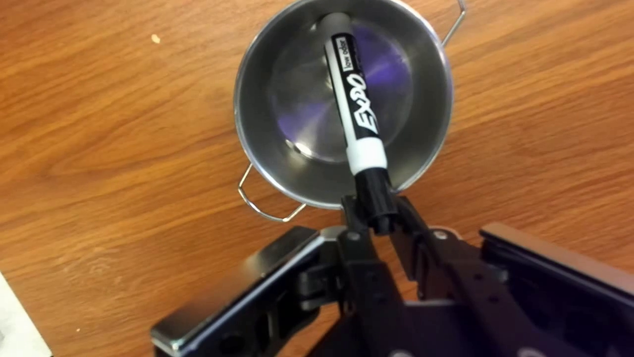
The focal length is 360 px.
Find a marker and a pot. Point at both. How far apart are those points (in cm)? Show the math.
Marker: pixel (356, 99), depth: about 16.9 cm
Pot: pixel (430, 99), depth: about 19.3 cm
Gap across the image: about 4.2 cm
Depth gap = 19.3 - 16.9 = 2.4 cm
Distance = sqrt(gap across the image^2 + depth gap^2) = sqrt(4.2^2 + 2.4^2) = 4.8 cm
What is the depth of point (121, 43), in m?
0.23
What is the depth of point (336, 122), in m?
0.23
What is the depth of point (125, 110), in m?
0.24
